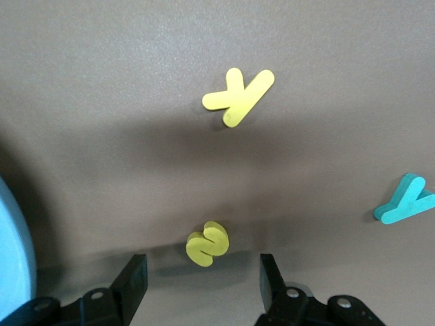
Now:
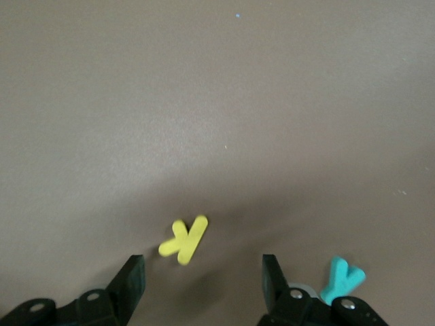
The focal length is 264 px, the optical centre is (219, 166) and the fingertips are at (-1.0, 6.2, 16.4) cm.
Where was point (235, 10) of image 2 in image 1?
out of view
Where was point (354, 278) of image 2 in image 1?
[425, 201]
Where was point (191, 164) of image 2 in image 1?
out of view
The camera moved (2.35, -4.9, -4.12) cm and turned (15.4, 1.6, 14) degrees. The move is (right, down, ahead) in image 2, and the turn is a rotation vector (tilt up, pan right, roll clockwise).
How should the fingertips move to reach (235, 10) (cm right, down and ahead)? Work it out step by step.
Match in image 1: out of view, so can't triangulate
Depth ≈ 19.1 cm
Right of the camera = (x - centre x) × depth / focal length = (235 - 219) × 19.1 / 264 = 1.2 cm
Down from the camera = (y - centre y) × depth / focal length = (10 - 166) × 19.1 / 264 = -11.3 cm
Offset = (right, down, depth) - fingertips = (1.2, -11.3, 19.1) - (-1.0, 6.2, 16.4) = (2.2, -17.5, 2.7) cm
Would closing now pinch that exact spot? no
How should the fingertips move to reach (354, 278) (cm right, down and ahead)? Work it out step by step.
Match in image 1: (425, 201)
Lens distortion: small
Without the rotation = (425, 201) rotated by (-15.4, -1.6, -14) degrees = (434, 222)
Disparity in x = 434 - 354 = 80 px
Pixels from centre = 434 - 219 = 215 px
Depth = (focal length × move right - pixels from centre × move ahead) / disparity = (264 × 2.35 - 215 × (-4.12)) / 80 = (620.4 - (-885.8)) / 80 = 1506.2 / 80 = 18.8 cm
Right of the camera ≈ 9.7 cm
Down from the camera ≈ 8.1 cm
Offset = (right, down, depth) - fingertips = (9.7, 8.1, 18.8) - (-1.0, 6.2, 16.4) = (10.7, 1.9, 2.4) cm
Would closing now pinch that exact spot? no
